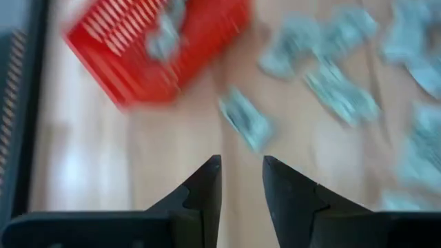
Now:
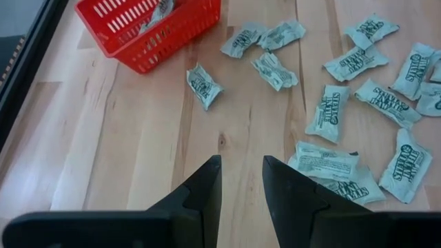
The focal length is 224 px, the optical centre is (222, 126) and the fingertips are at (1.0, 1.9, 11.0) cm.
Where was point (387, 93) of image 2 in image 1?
out of view
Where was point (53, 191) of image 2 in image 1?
out of view
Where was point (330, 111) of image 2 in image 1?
[430, 147]
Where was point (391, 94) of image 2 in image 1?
out of view
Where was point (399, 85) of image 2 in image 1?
out of view
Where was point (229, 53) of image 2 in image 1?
[271, 67]
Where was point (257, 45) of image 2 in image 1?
[308, 52]
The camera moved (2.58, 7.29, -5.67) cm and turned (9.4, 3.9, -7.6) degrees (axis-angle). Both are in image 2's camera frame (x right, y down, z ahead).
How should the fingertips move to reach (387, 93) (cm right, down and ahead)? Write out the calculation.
Match in image 1: out of view, so can't triangulate
Depth ≈ 20.4 cm
Right of the camera ≈ 15.2 cm
Down from the camera ≈ -3.0 cm
From the fingertips = (right, down, depth) - fingertips = (15.2, -3.0, 20.4) - (1.0, 1.9, 11.0) = (14.2, -4.9, 9.4) cm
Between the fingers? no
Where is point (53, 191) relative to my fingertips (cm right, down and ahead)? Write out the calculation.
Match in image 1: out of view, so can't triangulate
Depth ≈ 23.9 cm
Right of the camera ≈ -18.3 cm
Down from the camera ≈ 7.0 cm
From the fingertips = (right, down, depth) - fingertips = (-18.3, 7.0, 23.9) - (1.0, 1.9, 11.0) = (-19.3, 5.1, 12.9) cm
Between the fingers? no
